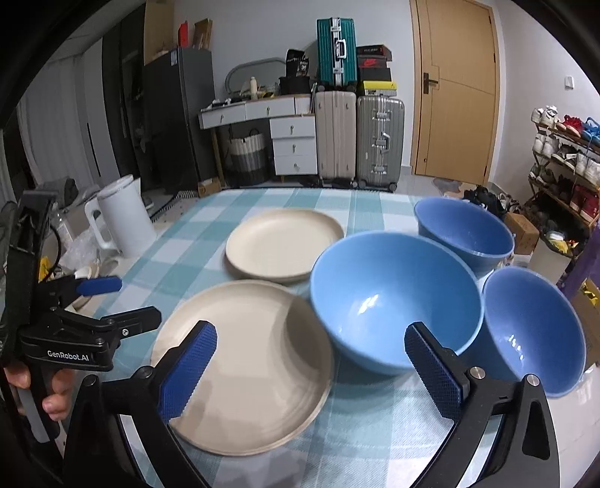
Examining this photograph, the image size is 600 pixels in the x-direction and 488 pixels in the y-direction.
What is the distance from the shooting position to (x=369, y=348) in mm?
259

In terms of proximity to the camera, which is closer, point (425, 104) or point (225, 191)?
point (225, 191)

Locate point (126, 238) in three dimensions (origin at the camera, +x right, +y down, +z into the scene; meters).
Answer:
(-0.608, -0.069, 0.577)

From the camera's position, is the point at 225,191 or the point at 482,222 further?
the point at 225,191

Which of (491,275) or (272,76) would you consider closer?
(491,275)

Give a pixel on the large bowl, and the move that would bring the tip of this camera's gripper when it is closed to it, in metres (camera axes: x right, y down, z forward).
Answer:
[393,296], offset (0.115, 0.015, 0.177)

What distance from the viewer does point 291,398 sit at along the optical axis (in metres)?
0.197

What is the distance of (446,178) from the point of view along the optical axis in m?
2.407

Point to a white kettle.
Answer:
[124, 214]

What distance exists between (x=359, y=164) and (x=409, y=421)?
1.961 m

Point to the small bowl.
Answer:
(532,330)

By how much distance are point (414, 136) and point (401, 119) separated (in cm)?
85.8

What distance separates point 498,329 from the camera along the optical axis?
228 millimetres

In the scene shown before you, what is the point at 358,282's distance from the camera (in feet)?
0.987

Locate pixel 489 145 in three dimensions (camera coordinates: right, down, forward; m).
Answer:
(2.287, -1.456, 1.988)

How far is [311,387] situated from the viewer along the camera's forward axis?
8.30 inches

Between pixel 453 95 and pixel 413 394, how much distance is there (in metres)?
2.933

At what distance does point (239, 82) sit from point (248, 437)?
2861 mm

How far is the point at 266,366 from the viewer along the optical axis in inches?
9.01

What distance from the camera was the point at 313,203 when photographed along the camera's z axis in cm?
56.4
